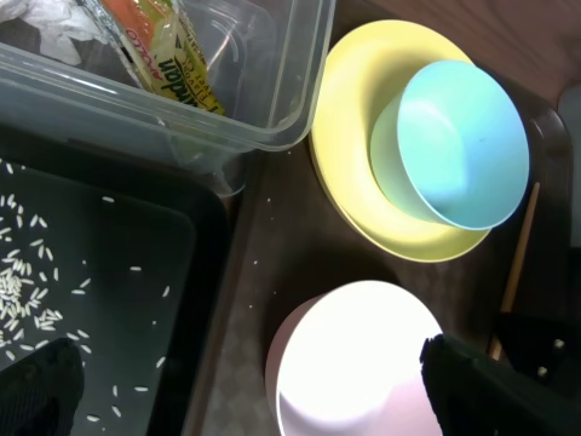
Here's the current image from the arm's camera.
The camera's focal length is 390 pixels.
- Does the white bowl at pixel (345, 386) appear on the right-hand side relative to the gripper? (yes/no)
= Yes.
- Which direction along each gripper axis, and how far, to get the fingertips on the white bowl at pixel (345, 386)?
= Right by 65 mm, down by 145 mm, forward by 117 mm.
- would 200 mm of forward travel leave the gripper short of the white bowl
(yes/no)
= No.
